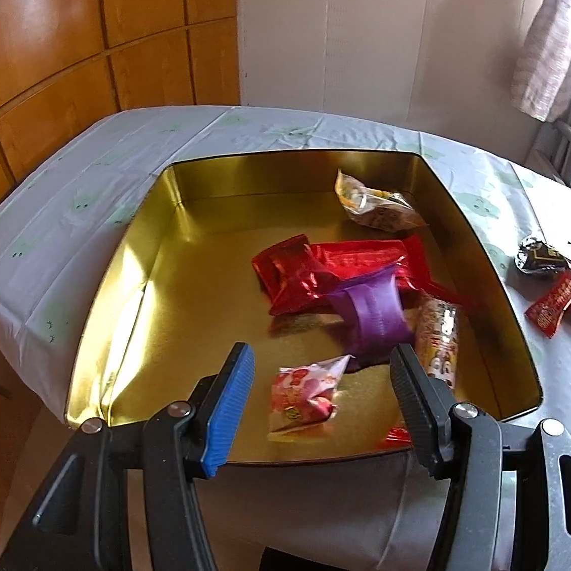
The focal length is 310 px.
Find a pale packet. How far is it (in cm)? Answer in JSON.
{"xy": [376, 209], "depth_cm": 26.8}
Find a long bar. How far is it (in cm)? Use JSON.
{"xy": [439, 337], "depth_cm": 18.4}
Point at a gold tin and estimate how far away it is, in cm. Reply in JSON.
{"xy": [132, 269], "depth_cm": 22.2}
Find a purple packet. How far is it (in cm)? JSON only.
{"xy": [371, 314], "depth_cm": 19.4}
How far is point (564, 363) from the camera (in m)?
0.20
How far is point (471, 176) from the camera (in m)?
0.38
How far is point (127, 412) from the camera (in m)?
0.16
